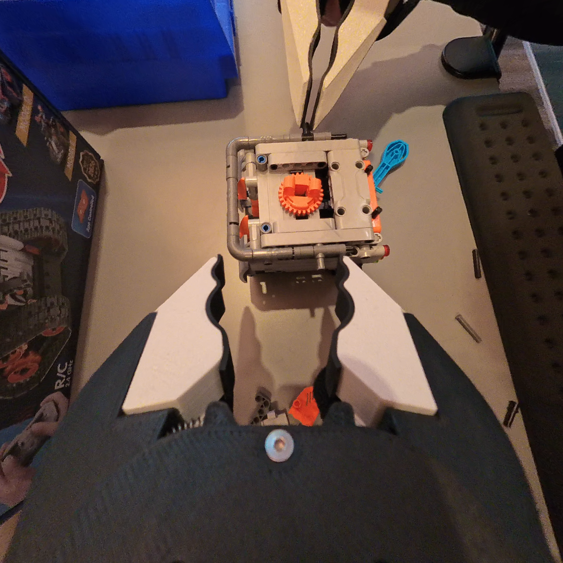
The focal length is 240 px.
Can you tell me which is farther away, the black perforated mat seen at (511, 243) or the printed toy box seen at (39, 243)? The black perforated mat
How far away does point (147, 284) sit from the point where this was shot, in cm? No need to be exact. 24 cm
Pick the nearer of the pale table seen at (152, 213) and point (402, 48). The pale table seen at (152, 213)
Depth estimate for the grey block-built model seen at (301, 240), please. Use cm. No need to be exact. 14 cm
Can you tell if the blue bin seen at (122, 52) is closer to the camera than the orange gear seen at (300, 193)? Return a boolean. False
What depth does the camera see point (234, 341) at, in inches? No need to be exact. 9 in
